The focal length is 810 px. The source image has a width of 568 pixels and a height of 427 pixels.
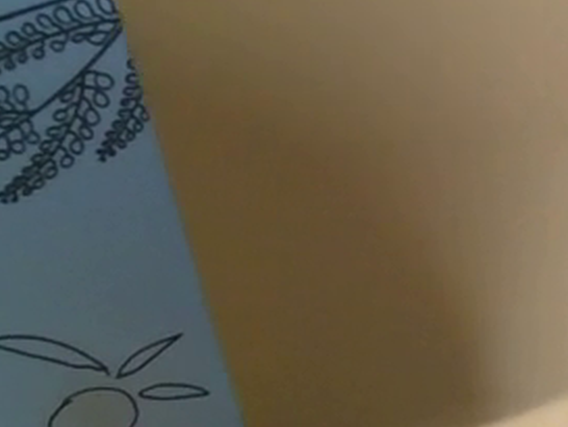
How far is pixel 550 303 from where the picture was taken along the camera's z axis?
10.2 centimetres

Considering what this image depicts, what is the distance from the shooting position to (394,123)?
89 millimetres

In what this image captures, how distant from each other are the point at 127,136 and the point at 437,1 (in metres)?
0.04

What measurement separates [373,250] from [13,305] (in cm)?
3.7

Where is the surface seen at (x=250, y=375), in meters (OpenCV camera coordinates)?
(-0.003, 0.018, 0.093)

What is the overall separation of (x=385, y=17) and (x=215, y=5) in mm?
18

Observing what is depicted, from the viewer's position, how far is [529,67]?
0.301ft

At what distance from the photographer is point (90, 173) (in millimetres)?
82

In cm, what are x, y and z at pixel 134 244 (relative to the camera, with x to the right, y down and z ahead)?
(-1.5, 0.3, 8.5)

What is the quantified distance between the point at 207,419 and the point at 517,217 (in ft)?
0.14

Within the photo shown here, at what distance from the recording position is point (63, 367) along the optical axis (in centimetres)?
8.6

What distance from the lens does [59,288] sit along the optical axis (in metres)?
0.08

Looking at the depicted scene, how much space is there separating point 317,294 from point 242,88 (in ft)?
0.08

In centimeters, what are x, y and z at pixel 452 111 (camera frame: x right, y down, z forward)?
(1.9, -1.2, 9.0)

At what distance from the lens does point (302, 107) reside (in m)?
0.09

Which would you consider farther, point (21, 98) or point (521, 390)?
point (521, 390)

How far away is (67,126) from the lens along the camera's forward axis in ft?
0.26

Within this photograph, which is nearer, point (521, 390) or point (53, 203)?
point (53, 203)

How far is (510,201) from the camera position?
96 millimetres
